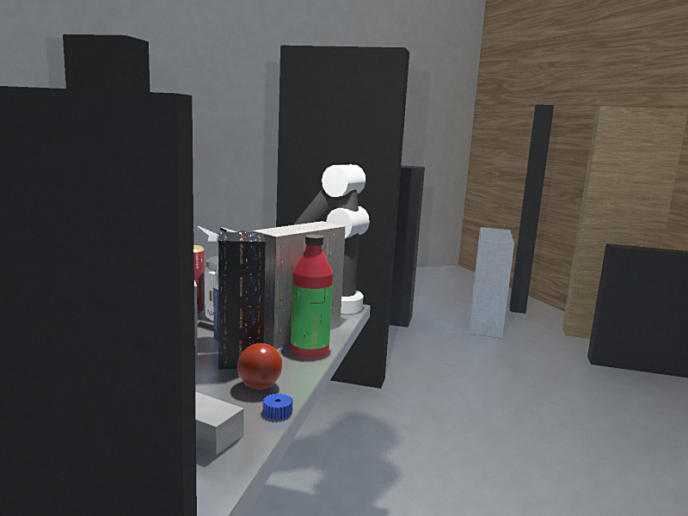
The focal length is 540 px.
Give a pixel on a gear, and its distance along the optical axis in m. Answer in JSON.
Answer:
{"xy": [277, 406], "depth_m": 0.723}

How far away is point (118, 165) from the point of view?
0.371 meters

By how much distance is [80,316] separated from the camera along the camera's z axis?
405mm

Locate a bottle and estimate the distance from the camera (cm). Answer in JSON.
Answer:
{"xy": [311, 301], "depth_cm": 90.2}

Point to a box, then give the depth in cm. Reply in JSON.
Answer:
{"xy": [240, 294], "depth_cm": 83.9}

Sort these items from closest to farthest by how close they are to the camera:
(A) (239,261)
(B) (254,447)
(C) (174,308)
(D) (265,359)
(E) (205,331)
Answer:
1. (C) (174,308)
2. (B) (254,447)
3. (D) (265,359)
4. (A) (239,261)
5. (E) (205,331)

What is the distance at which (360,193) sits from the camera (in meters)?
2.288

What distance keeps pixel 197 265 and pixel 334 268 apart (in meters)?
0.277

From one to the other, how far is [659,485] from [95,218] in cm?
210.3

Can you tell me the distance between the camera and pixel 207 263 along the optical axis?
3.447 feet

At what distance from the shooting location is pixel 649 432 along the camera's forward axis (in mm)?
2209

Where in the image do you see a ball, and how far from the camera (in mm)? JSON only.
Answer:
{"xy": [260, 365], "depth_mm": 771}

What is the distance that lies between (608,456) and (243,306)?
1767 mm

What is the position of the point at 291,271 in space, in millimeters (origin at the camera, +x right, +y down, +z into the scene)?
(-91, 23, 941)

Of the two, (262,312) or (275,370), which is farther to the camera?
(262,312)

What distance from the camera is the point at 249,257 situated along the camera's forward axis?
828 millimetres

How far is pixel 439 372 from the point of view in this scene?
104.51 inches

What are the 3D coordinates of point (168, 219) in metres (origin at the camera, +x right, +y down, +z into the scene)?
(-0.119, -0.026, 0.370)

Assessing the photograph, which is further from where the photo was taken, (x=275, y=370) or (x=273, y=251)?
(x=273, y=251)

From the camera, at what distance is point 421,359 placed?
279.5 cm

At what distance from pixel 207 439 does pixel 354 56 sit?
1854mm
